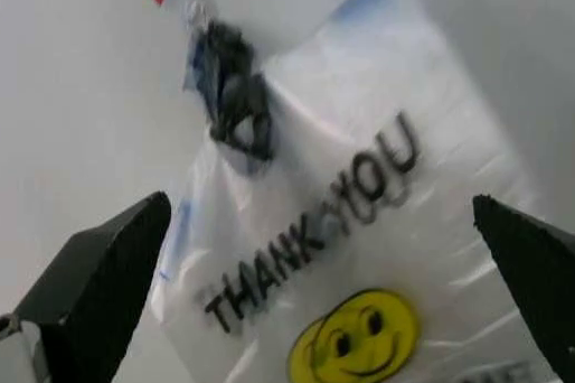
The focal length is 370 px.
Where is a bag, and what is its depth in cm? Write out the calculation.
Pixel: (331, 301)
Endpoints: (183, 361), (516, 159)
Span in pixels = sqrt((516 - 183)^2 + (361 - 159)^2) = 389 px
Physical span ≈ 33.5 cm
Depth = focal length * physical span / span in pixels = 370 * 33.5 / 389 = 31.9 cm
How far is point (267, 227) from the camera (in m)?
0.340
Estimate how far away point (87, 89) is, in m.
0.412
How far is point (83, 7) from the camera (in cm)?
39.9
